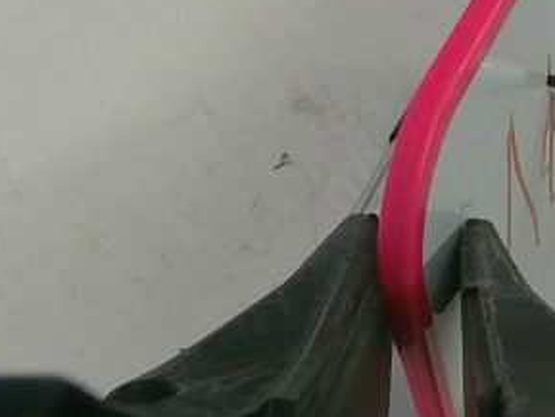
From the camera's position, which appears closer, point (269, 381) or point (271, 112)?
point (269, 381)

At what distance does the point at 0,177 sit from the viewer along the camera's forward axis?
16.01 inches

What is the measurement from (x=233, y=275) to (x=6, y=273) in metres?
0.095

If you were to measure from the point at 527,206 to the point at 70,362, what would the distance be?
0.249m

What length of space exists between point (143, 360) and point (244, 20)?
20.1 cm

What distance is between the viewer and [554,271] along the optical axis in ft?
0.702

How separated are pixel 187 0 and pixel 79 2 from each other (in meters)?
0.056

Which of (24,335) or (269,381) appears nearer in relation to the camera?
(269,381)

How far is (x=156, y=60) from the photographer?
0.453 metres

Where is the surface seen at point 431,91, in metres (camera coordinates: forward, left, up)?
(0.126, -0.024, 0.018)

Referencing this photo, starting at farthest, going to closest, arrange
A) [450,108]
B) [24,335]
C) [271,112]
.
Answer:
[271,112] → [24,335] → [450,108]

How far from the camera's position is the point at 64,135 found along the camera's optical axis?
0.423m

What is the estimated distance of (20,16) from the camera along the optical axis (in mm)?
450

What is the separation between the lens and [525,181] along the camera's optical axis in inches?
6.72

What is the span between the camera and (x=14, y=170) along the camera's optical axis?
41.0 centimetres

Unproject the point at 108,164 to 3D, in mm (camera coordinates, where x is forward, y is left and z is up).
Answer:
(420, 78, 22)

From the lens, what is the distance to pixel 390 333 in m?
0.131

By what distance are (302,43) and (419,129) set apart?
36.4 centimetres

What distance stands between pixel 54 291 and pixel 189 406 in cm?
32.6

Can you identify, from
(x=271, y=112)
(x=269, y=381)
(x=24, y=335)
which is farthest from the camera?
(x=271, y=112)

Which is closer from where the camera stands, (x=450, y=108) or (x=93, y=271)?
(x=450, y=108)

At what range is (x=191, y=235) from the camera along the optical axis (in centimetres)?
41.0

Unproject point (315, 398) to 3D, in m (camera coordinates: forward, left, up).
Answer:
(0.077, -0.004, -0.017)
